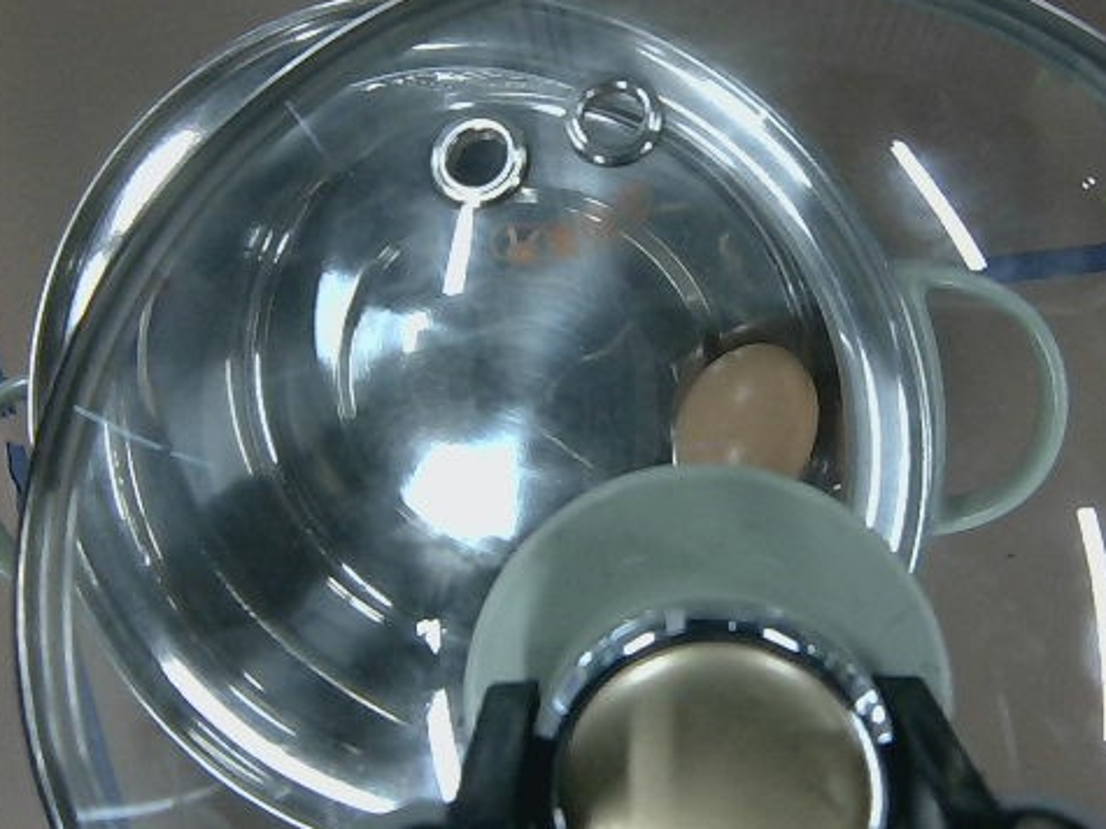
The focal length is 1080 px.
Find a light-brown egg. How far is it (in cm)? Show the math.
Pixel: (748, 413)
Opposite edges: (684, 398), (818, 414)
Size in the image = sqrt((818 - 684)^2 + (414 - 398)^2) = 135 px
True size ≈ 3.6 cm
Depth = focal length * true size / size in the image = 1080 * 3.6 / 135 = 28.8 cm
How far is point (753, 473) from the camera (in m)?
0.161
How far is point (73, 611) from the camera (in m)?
0.201
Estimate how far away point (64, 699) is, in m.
0.199
